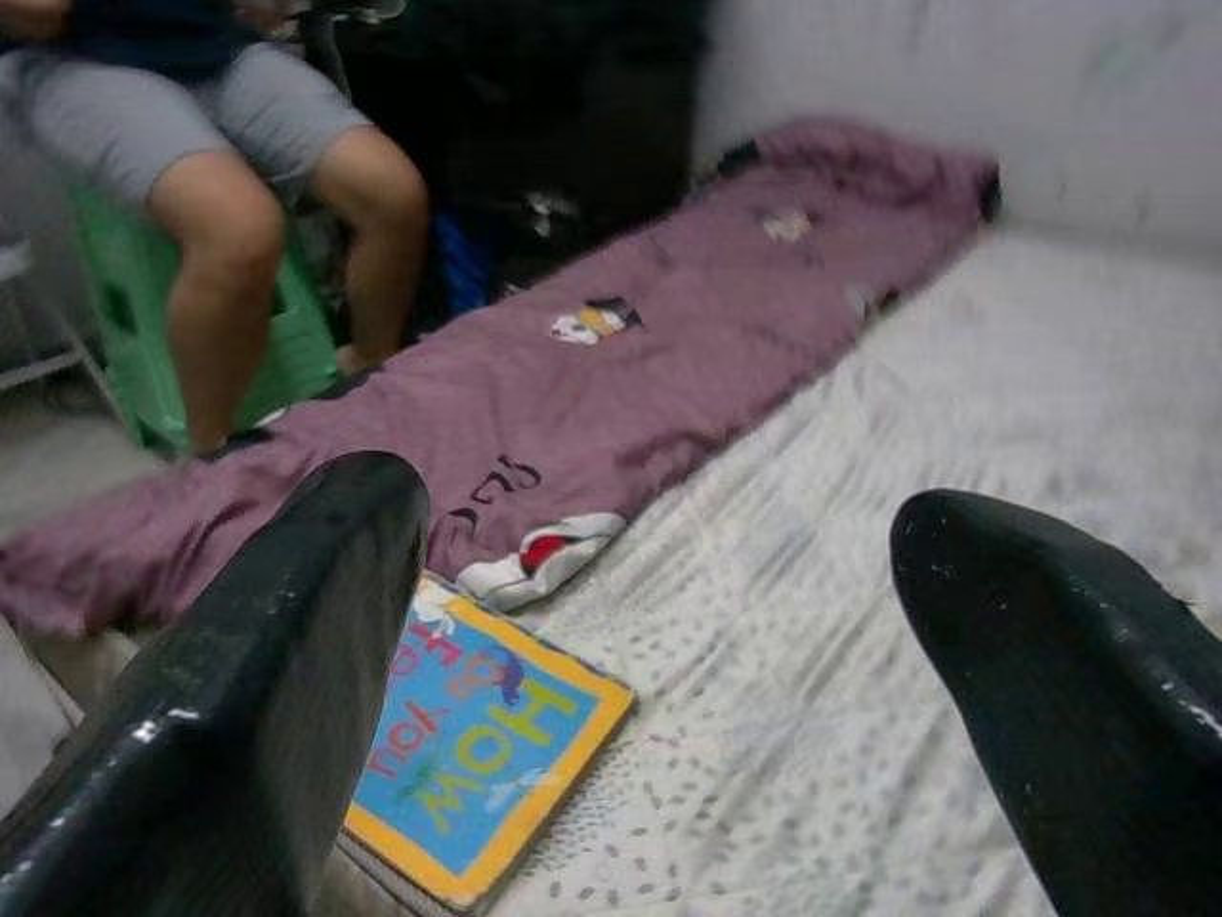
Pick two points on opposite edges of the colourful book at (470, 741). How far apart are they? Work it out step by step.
Actual span: about 17.0 cm
Edges: (396, 874), (530, 636)
Apparent span = sqrt((530 - 396)^2 + (874 - 636)^2) = 273 px
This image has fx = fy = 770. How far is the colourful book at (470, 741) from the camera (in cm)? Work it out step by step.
Depth = focal length * actual span / apparent span = 770 * 17.0 / 273 = 47.9 cm
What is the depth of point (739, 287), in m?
1.027
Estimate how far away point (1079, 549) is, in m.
0.075
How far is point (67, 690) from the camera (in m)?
0.546
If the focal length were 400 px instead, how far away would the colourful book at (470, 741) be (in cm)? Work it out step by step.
Depth = focal length * actual span / apparent span = 400 * 17.0 / 273 = 24.9 cm
